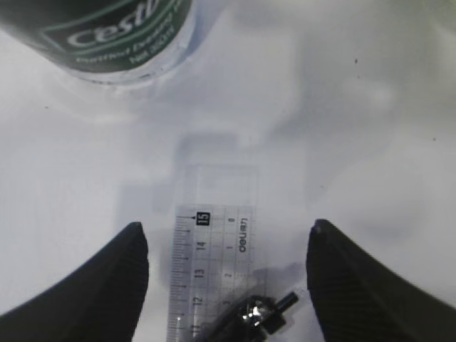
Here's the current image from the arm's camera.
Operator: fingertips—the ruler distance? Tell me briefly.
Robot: I'd put it at 3.0 centimeters.
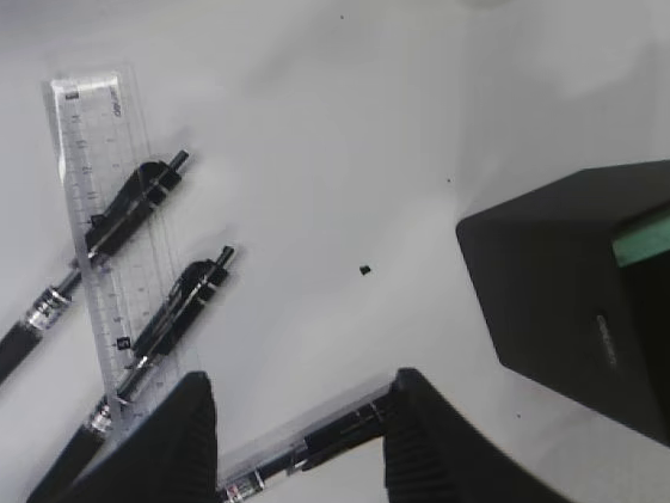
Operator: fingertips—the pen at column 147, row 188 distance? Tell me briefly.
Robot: I'd put it at 14.1 centimeters.
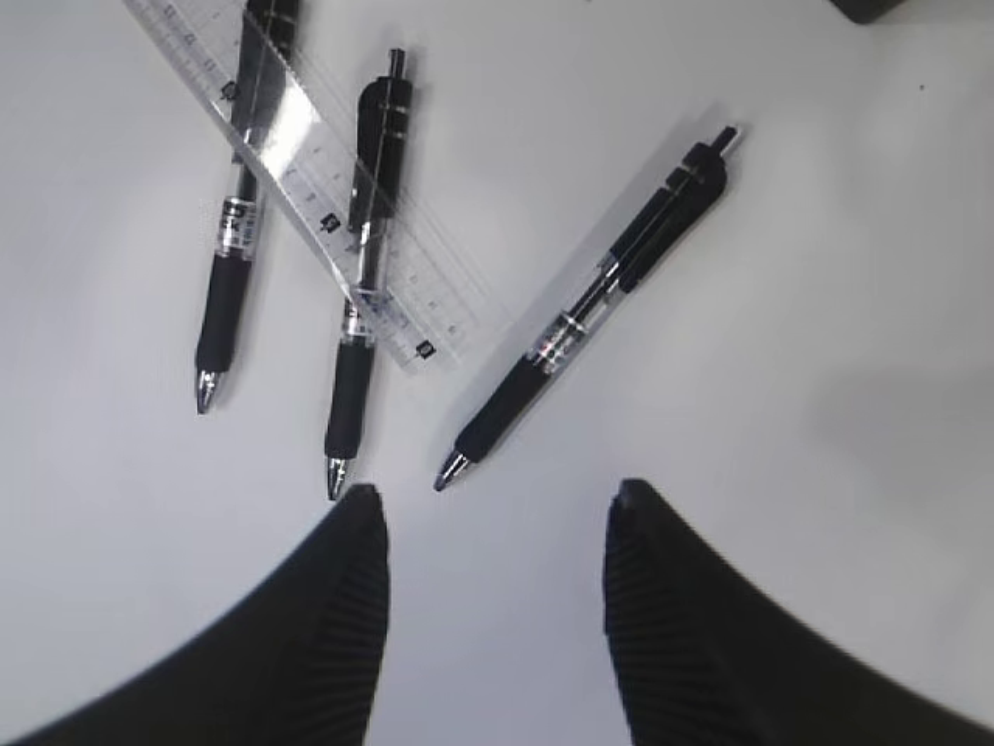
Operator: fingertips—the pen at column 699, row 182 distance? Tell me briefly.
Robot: I'd put it at 14.6 centimeters.
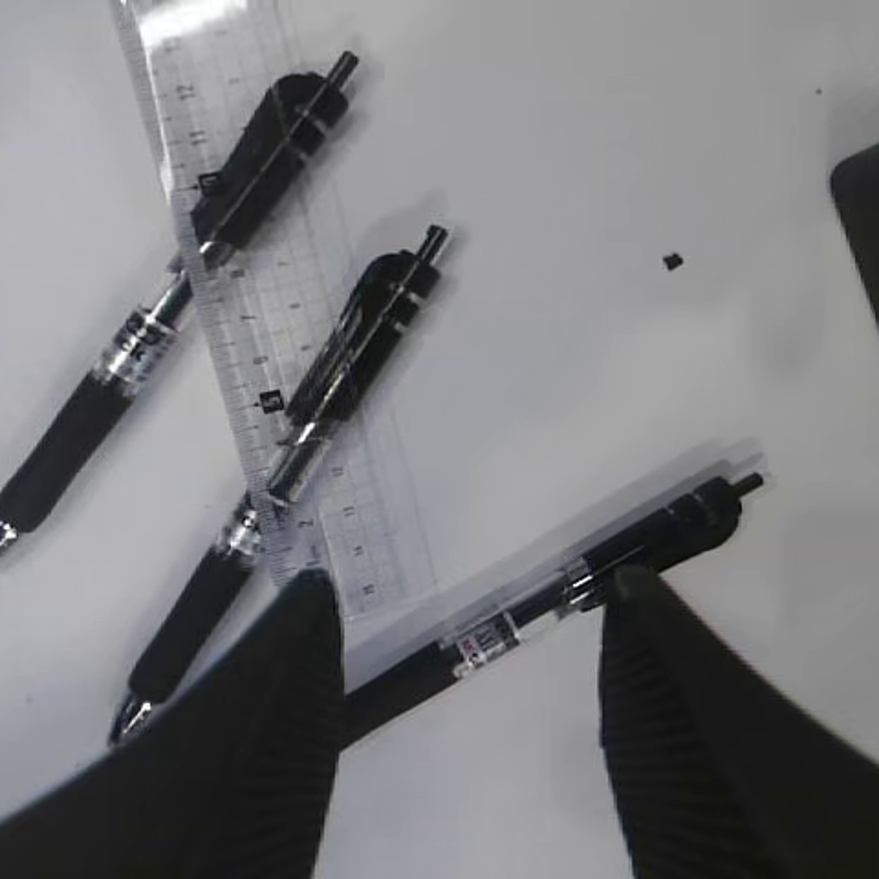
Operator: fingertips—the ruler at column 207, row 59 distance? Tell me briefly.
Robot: I'd put it at 14.9 centimeters.
